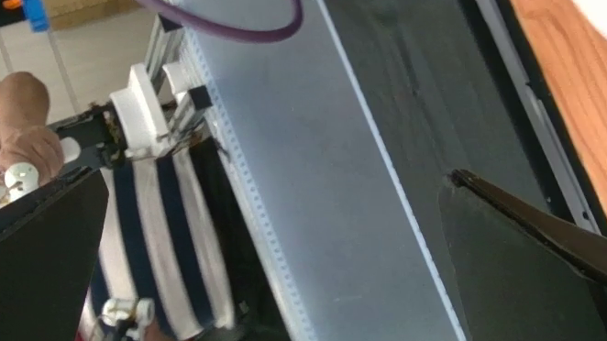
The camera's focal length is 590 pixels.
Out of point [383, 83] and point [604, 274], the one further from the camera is point [383, 83].
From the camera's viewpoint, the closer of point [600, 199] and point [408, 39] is point [600, 199].
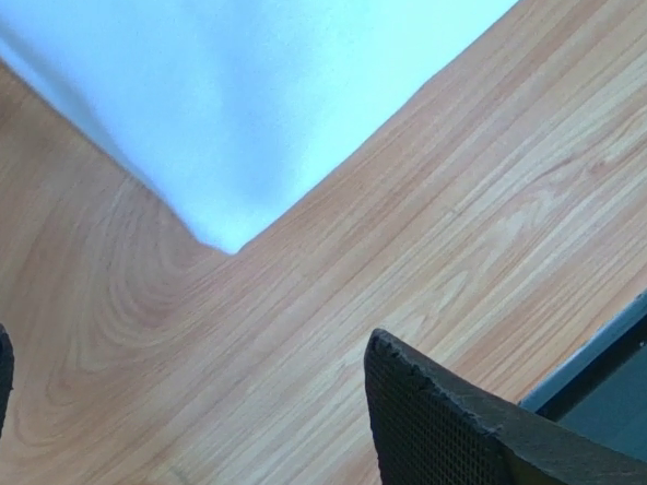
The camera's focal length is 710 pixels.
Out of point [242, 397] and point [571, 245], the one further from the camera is point [571, 245].
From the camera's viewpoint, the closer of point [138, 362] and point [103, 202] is point [103, 202].
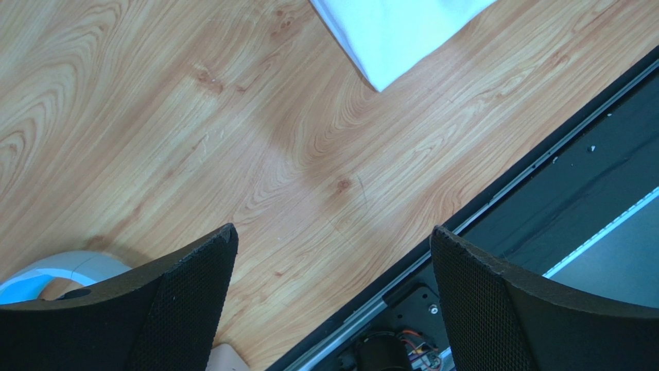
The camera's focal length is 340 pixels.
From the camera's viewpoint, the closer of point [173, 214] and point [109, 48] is point [109, 48].
